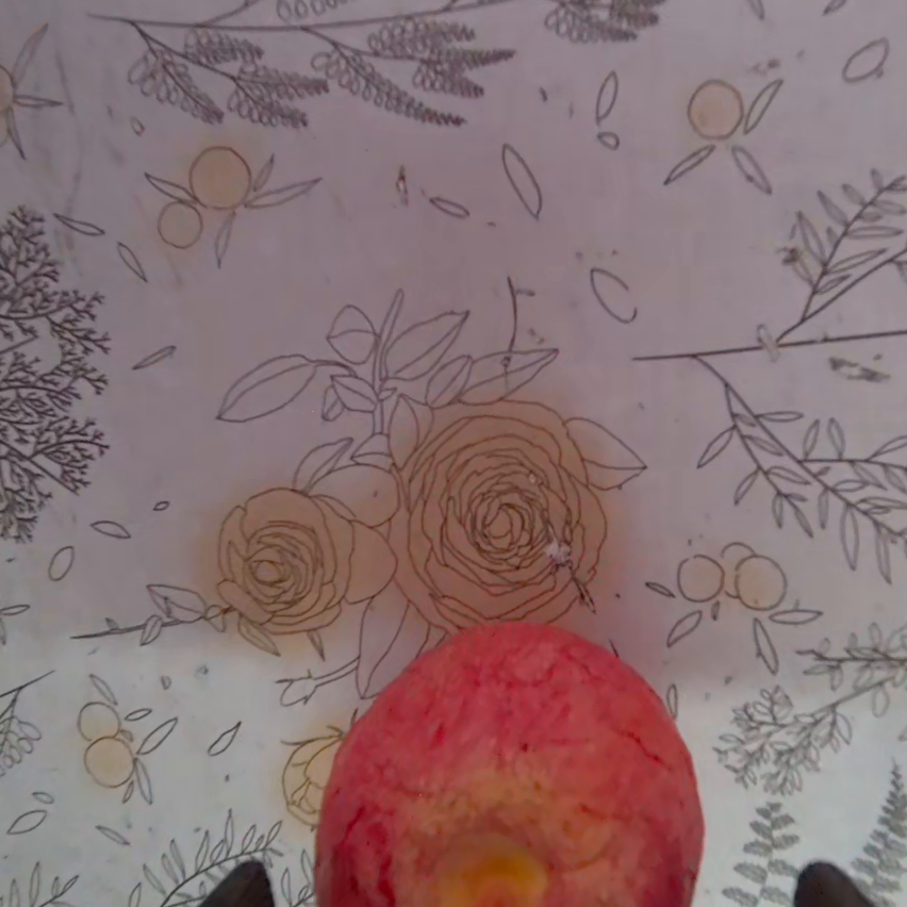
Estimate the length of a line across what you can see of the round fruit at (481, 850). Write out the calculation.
True span ~ 4.9 cm
Opposite edges: (321, 813), (692, 900)
Span in pixels = sqrt((692 - 321)**2 + (900 - 813)**2) = 381 px
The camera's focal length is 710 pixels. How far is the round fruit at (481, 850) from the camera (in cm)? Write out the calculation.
Distance from the camera = focal length * true span / span in pixels = 710 * 4.9 / 381 = 9.1 cm
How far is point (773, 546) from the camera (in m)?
0.128
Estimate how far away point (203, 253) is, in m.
0.132
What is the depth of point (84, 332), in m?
0.135
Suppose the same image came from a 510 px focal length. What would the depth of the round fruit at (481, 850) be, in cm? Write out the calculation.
Distance from the camera = focal length * true span / span in pixels = 510 * 4.9 / 381 = 6.6 cm
